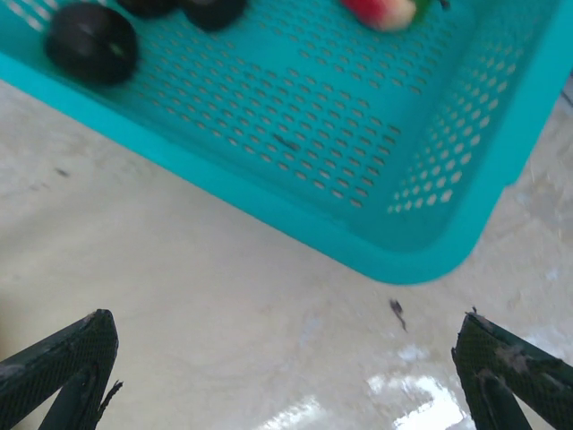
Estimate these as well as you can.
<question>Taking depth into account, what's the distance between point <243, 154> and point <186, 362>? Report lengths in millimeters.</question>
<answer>157 millimetres.</answer>
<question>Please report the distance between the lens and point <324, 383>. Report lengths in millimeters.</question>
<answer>237 millimetres.</answer>
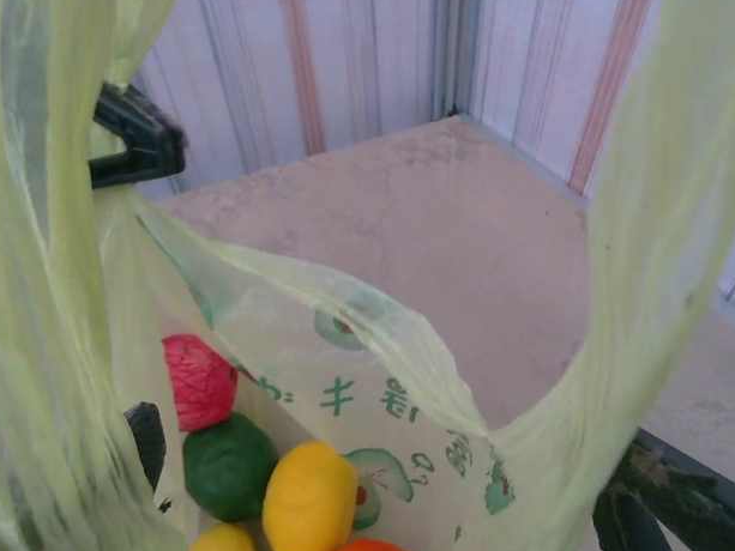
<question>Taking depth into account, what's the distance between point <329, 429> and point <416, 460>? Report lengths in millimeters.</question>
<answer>51 millimetres.</answer>
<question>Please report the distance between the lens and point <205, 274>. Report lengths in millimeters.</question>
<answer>196 millimetres.</answer>
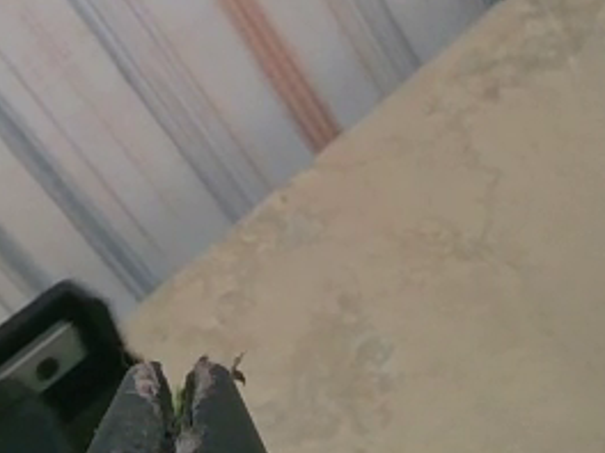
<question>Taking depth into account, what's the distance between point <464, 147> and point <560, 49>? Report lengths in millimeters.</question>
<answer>119 millimetres.</answer>
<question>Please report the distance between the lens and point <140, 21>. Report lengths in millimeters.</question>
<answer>753 millimetres.</answer>
